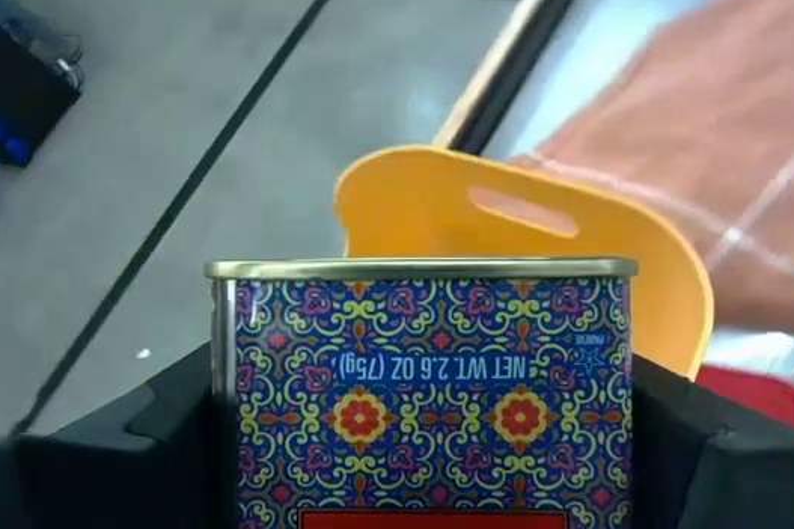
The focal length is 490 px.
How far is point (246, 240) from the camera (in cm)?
167.8
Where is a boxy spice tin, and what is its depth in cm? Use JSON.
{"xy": [425, 386], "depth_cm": 6.7}
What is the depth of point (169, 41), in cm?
240.2
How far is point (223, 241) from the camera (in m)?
1.71
